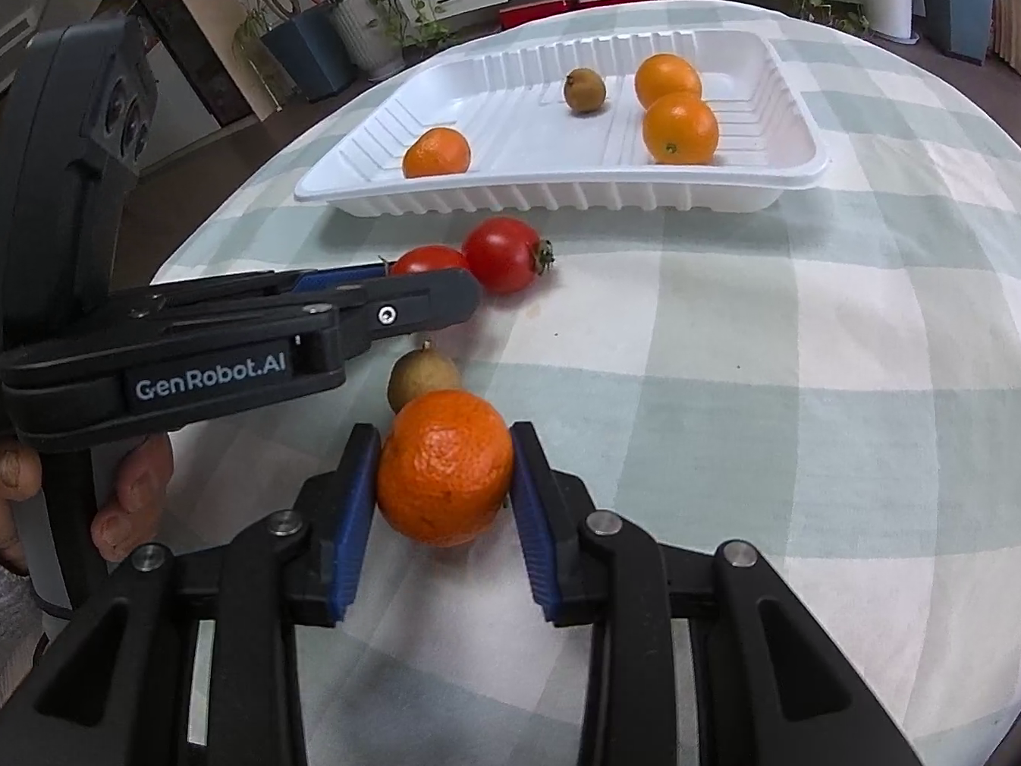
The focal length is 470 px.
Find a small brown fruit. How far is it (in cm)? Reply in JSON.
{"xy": [420, 372], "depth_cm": 14.4}
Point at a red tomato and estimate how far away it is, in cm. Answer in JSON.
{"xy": [416, 255], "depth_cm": 17.4}
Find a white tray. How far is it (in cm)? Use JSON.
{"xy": [774, 149], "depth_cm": 16.2}
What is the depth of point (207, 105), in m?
2.977
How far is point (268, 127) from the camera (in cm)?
273.4
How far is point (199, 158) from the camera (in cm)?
314.2
